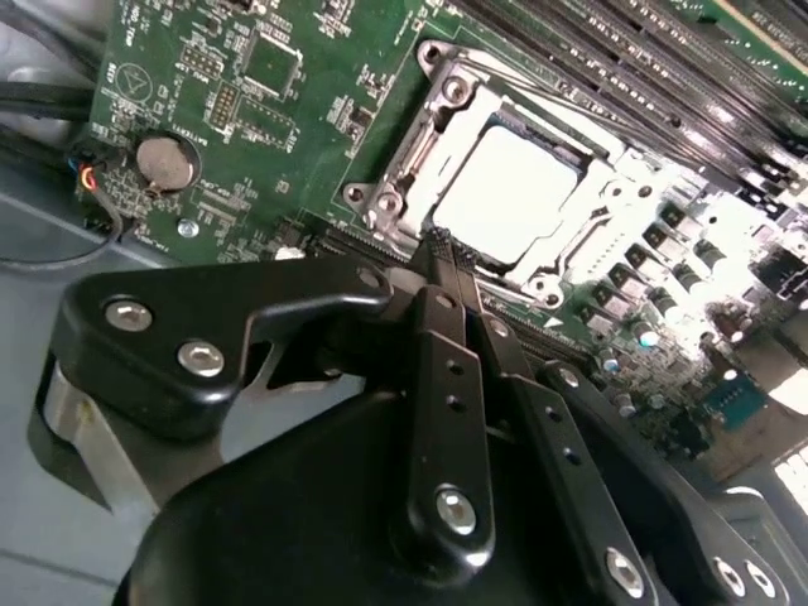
Hey, how wide's the cpu, in centimeters?
Answer: 4.2 centimetres
how far away is the cpu from the camera in this shot
Report lengths in centimeters.
Answer: 18.0 centimetres
